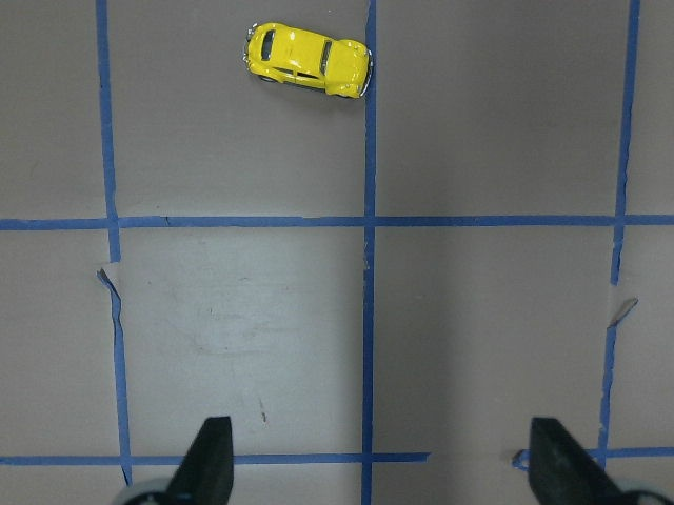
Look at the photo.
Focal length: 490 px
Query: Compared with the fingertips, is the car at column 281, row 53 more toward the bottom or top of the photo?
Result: Top
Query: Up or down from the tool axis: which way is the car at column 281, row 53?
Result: Up
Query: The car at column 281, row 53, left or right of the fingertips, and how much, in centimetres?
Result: Left 6.2 centimetres
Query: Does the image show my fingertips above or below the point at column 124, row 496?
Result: Above
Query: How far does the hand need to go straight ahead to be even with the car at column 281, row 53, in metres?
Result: Roughly 0.280 metres
